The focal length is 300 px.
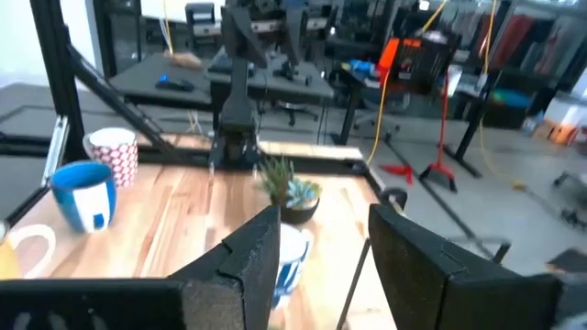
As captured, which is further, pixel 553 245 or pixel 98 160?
pixel 553 245

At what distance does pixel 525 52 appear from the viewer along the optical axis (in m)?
3.676

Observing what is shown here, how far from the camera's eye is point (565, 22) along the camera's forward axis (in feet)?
11.594

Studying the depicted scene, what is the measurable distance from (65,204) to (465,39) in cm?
429.0

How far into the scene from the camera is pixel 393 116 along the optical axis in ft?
13.444

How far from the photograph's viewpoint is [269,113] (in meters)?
3.524

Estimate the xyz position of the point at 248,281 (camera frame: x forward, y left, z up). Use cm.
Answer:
(6.2, 1.1, -2.4)

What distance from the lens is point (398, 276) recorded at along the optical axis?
82 mm

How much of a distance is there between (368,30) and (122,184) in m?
3.594

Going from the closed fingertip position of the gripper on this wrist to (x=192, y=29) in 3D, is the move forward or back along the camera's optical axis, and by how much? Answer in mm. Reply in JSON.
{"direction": "forward", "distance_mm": 251}

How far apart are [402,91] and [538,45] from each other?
104.46 inches

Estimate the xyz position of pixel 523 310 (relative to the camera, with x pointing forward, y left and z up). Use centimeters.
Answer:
(4.3, -3.3, -2.1)

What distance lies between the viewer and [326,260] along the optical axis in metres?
0.549

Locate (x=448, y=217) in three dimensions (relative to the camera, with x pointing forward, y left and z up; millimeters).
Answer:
(2329, -1184, -405)

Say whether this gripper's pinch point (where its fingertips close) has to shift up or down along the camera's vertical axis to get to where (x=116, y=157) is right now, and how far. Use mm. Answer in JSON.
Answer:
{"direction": "up", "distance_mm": 37}

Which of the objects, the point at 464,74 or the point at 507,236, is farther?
the point at 464,74

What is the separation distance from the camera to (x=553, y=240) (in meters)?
2.301

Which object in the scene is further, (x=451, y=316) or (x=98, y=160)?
(x=98, y=160)

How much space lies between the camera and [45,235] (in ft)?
1.247

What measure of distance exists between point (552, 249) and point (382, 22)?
2.823 meters

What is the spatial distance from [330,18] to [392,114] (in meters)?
3.833

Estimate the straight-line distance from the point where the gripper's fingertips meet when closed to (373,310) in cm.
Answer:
43.5

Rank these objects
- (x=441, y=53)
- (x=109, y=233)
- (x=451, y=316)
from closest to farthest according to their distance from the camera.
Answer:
1. (x=451, y=316)
2. (x=109, y=233)
3. (x=441, y=53)

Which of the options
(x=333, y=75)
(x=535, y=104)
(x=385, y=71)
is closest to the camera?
(x=385, y=71)

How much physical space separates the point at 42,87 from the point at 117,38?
0.883 m

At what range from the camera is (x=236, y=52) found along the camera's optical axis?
14.59 inches

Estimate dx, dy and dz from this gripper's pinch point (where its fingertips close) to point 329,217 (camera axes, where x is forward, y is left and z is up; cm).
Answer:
(55.5, -5.9, -9.6)
